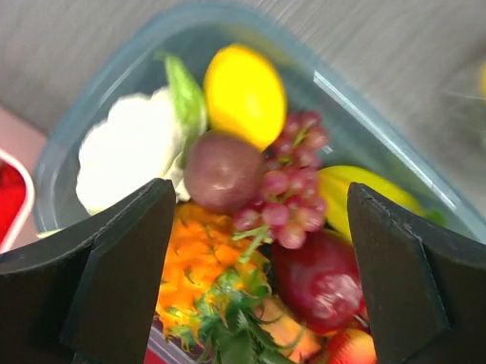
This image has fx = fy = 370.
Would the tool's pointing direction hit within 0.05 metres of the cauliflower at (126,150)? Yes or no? no
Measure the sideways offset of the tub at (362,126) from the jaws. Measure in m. right: 0.072 metres
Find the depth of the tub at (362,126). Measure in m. about 0.268 metres
